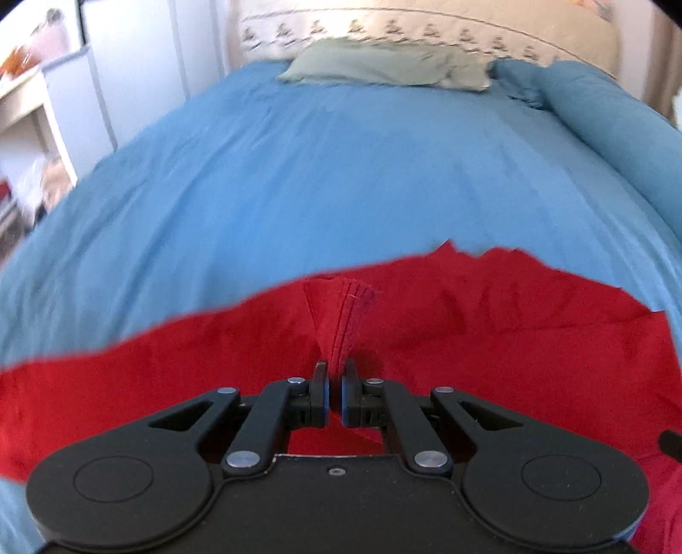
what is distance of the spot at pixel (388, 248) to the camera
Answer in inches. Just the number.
12.2

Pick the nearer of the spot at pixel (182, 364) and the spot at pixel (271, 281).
spot at pixel (182, 364)

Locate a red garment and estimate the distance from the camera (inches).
(426, 323), 9.5 in

